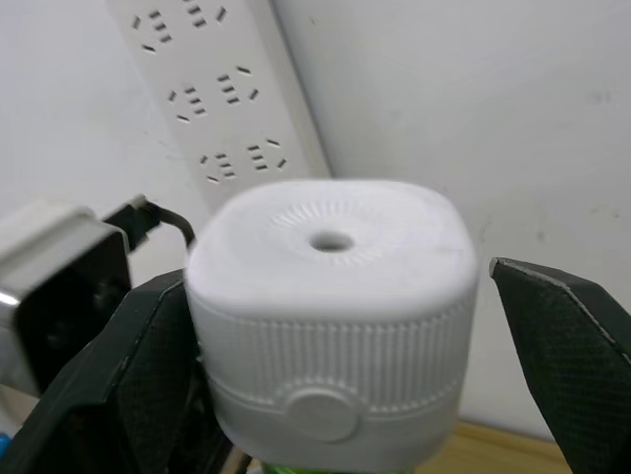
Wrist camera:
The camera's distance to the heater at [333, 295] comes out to 66mm.
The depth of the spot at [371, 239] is 83mm.
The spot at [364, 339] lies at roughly 65mm from the camera.
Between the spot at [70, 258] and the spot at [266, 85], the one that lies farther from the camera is the spot at [266, 85].
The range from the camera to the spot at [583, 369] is 68mm.
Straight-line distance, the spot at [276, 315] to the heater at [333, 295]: 10mm.
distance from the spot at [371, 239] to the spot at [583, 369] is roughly 43mm
